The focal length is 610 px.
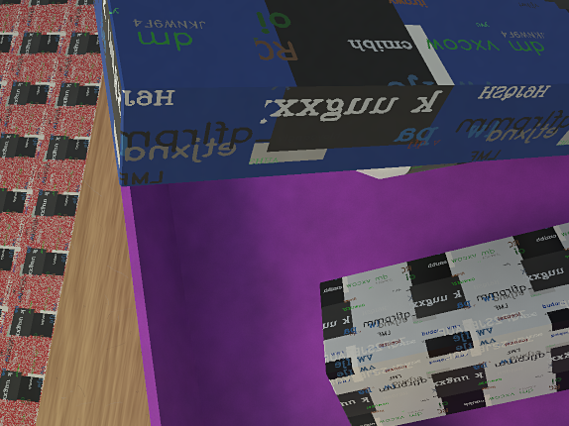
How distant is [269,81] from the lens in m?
0.214

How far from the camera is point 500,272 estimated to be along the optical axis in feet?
1.220

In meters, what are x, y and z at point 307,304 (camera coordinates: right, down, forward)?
(0.019, 0.071, 0.473)

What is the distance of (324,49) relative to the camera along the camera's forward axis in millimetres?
232

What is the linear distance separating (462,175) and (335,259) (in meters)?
0.118

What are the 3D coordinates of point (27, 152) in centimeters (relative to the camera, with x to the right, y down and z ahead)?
(-69.7, -16.7, 169.4)

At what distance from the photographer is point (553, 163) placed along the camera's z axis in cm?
44.7

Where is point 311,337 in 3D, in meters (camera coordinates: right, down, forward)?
(0.021, 0.095, 0.467)

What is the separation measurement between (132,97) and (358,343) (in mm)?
226

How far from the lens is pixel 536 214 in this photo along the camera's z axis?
1.454 ft

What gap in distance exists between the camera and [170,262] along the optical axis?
487 millimetres

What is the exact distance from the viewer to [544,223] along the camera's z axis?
0.440m

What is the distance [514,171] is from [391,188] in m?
0.096

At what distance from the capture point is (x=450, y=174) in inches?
18.31

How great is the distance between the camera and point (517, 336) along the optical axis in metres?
0.341
